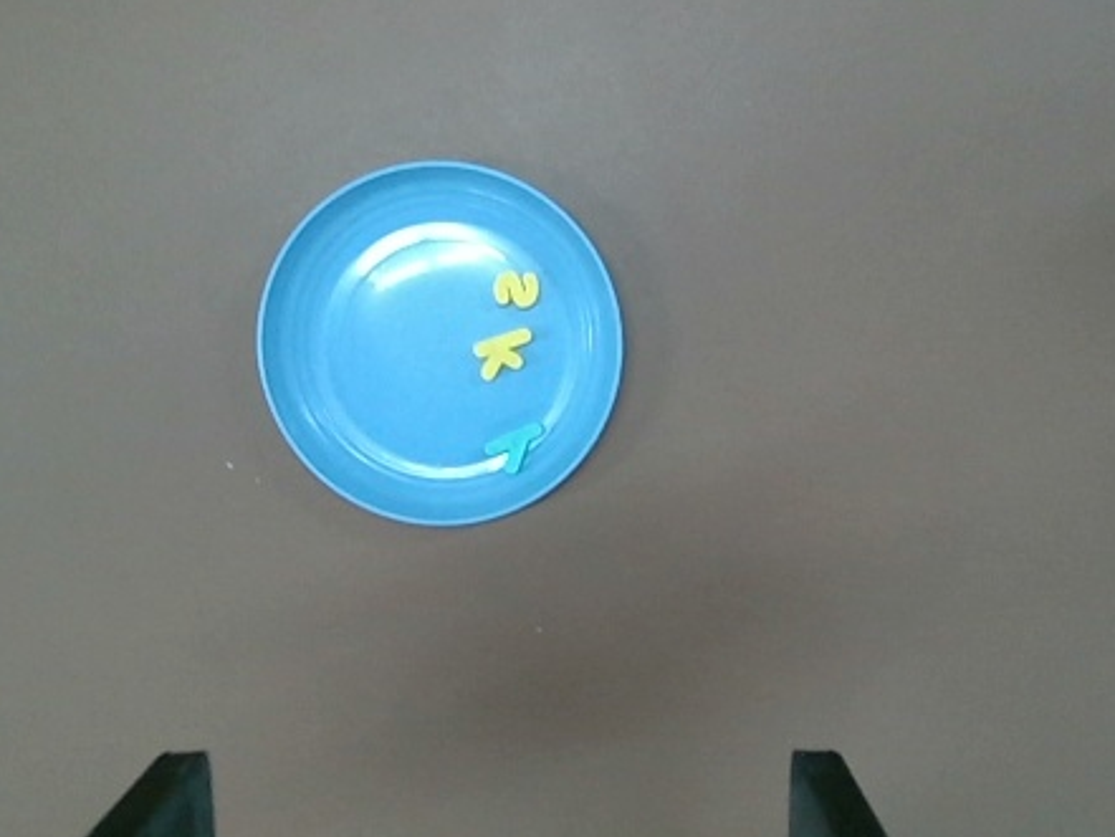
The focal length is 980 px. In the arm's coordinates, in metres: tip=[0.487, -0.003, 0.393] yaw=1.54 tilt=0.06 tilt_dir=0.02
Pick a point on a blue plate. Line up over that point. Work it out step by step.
Blue plate: at (438, 342)
Where the gripper would land: (546, 412)
Gap right in the image ≈ -0.059 m
Gap up in the image ≈ 0.040 m
Image right, in the arm's axes = (cos(yaw), sin(yaw)) = (cos(1.54), sin(1.54)) = (0.031, 1.000)
Image up, in the arm's axes = (-sin(yaw), cos(yaw)) = (-1.000, 0.031)
Move = gap right × image right + gap up × image up = -0.059 × (0.031, 1.000) + 0.040 × (-1.000, 0.031) = (-0.042, -0.058) m
New position = tip + move = (0.487, -0.003) + (-0.042, -0.058) = (0.445, -0.061) m
Distance to move = √((-0.042)² + (-0.058)²) = 0.072 m
Lined up before moving (within 0.02 m)? 0.072 ≥ 0.02, so no
